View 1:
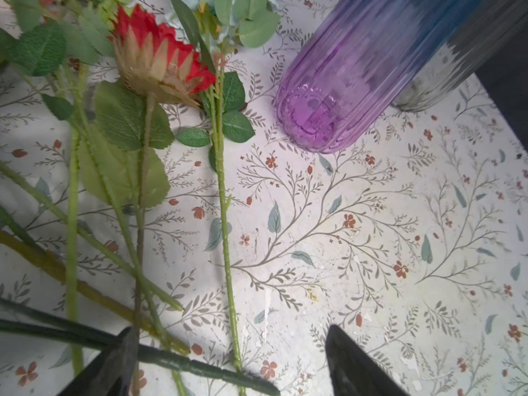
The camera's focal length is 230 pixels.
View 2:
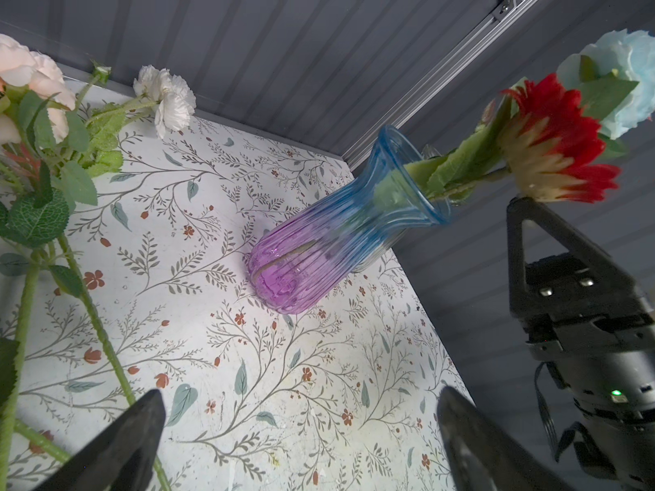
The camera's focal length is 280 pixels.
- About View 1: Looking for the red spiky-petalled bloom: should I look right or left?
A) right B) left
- B)
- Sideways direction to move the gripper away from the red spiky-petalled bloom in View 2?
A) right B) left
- B)
